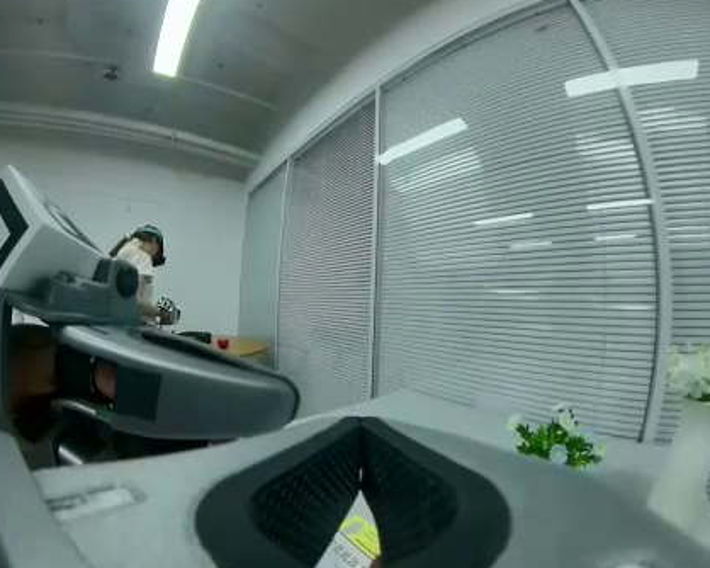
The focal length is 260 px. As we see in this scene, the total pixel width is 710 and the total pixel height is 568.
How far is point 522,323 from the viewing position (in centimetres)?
75.8

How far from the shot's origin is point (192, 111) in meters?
2.629

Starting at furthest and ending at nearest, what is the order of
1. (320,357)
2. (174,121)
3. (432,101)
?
1. (174,121)
2. (320,357)
3. (432,101)

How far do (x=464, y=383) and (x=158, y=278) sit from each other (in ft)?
10.435

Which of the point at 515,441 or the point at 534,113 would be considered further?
the point at 534,113

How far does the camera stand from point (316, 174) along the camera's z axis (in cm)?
184.9

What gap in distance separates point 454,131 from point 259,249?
218.7cm

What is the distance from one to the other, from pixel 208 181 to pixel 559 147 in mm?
3563

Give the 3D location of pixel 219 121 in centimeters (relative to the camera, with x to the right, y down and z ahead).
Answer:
(-180.7, -215.9, 285.9)

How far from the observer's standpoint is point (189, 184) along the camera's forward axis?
9.209 feet

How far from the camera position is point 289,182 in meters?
2.187

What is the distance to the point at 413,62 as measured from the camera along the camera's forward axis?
1.146 meters

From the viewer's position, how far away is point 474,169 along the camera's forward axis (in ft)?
3.039

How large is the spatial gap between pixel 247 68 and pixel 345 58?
142.6 cm

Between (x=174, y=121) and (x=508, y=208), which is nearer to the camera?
(x=508, y=208)

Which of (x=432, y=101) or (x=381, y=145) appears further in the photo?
(x=381, y=145)

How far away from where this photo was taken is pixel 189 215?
9.137 ft

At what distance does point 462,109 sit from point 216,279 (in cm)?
299.6

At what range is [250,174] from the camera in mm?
3132

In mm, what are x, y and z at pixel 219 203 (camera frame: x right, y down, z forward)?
(-1740, -1039, 3006)

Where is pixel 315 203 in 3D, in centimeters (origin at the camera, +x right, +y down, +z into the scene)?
(-29.5, -59.4, 182.2)

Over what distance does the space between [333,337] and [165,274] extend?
2.370m

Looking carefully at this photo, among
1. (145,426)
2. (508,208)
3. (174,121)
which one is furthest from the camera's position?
(174,121)
